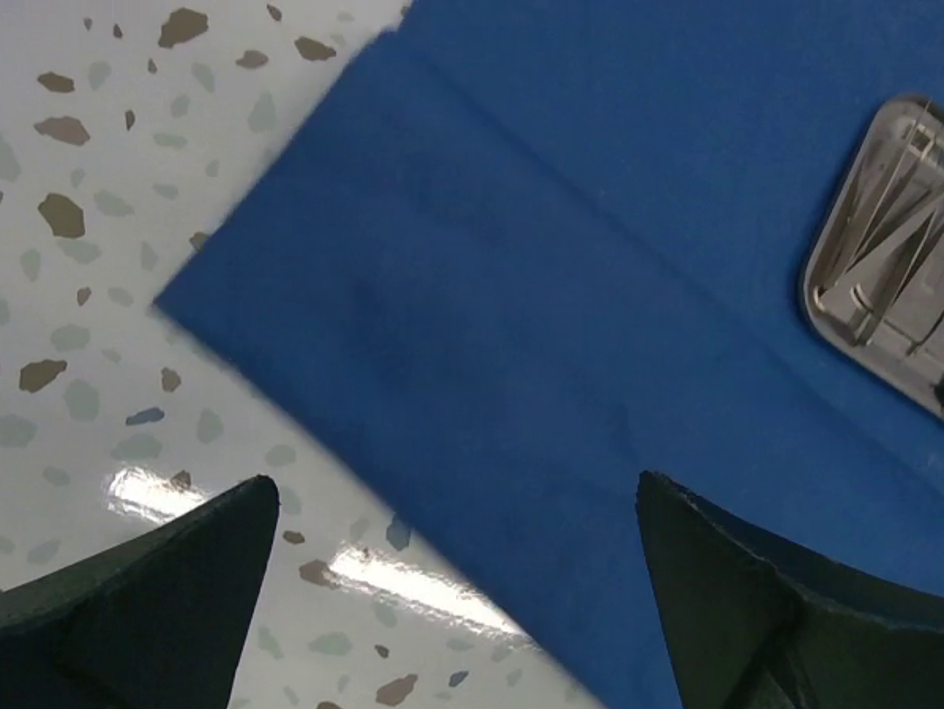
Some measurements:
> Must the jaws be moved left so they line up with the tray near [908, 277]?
No
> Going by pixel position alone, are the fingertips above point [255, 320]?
No
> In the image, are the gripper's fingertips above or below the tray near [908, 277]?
Below
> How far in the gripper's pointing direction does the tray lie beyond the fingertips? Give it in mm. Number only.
218
